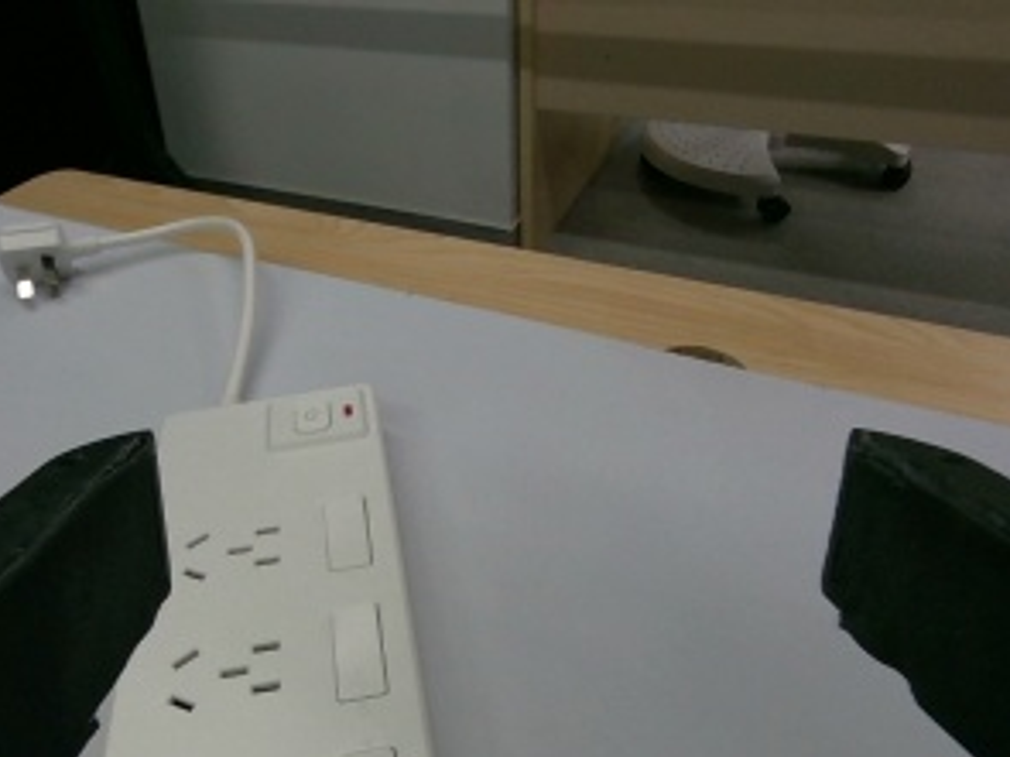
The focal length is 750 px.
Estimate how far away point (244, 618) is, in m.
0.221
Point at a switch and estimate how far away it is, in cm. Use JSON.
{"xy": [357, 652], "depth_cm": 20.9}
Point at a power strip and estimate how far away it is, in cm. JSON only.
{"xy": [268, 724], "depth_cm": 19.5}
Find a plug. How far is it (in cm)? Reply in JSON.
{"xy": [29, 244], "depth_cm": 40.6}
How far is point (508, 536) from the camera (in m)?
0.266
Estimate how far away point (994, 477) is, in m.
0.079
